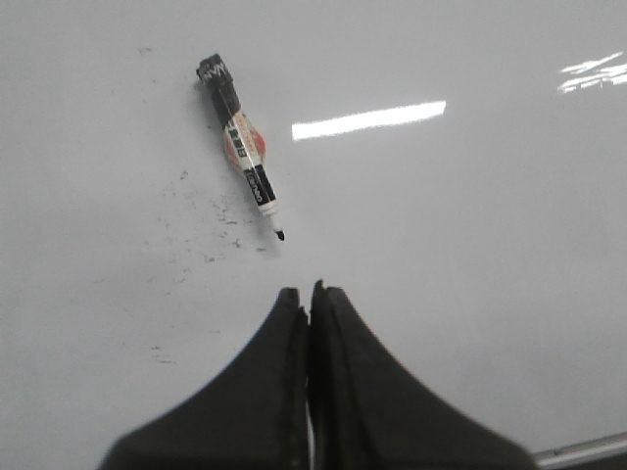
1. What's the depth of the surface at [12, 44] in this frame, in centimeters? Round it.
34 cm
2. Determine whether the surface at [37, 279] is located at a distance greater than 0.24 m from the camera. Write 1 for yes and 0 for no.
1
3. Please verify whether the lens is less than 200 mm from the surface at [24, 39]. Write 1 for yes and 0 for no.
0
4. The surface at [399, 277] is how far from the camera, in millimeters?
392 mm
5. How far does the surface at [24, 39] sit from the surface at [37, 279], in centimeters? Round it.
17 cm
